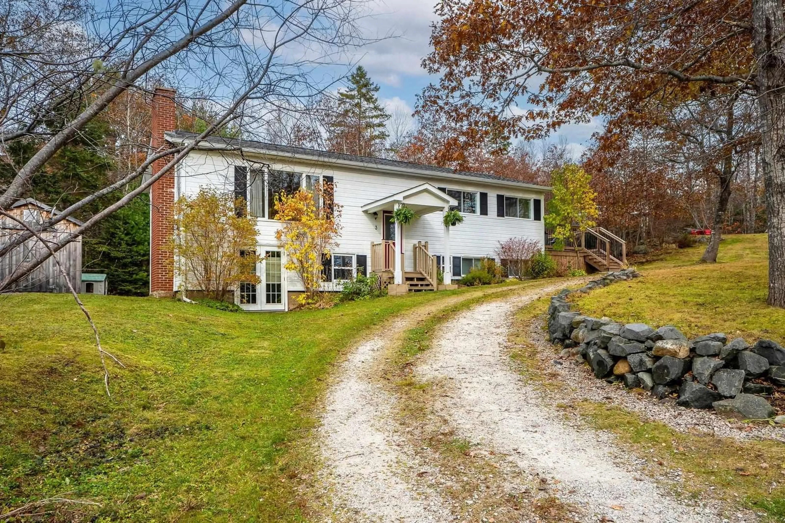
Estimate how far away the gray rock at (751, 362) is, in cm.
523.4
